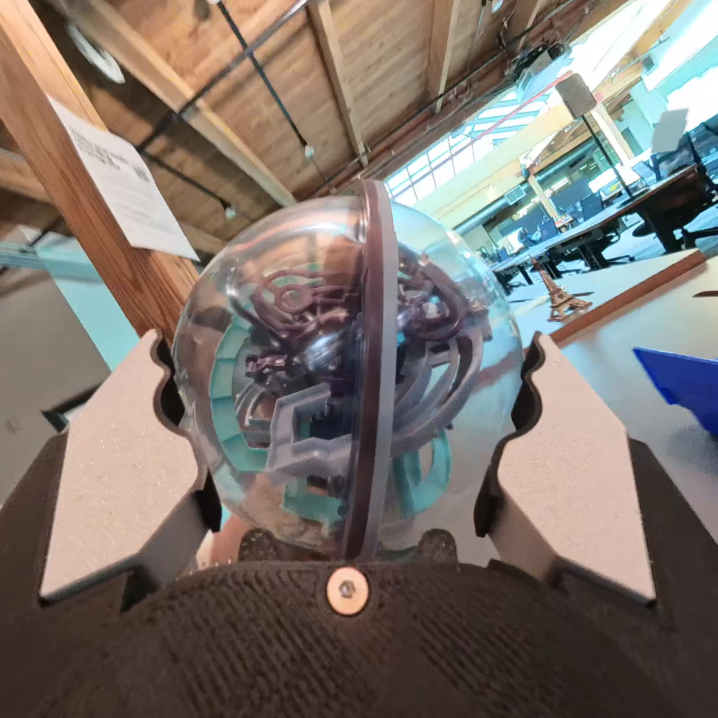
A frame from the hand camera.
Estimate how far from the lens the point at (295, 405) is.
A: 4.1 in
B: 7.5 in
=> A
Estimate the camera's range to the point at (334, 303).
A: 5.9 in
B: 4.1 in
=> B
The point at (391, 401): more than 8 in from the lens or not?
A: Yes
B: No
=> B
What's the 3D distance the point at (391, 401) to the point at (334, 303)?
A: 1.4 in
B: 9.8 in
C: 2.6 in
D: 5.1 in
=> A
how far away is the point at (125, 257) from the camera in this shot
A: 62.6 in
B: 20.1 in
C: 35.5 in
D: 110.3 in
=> C
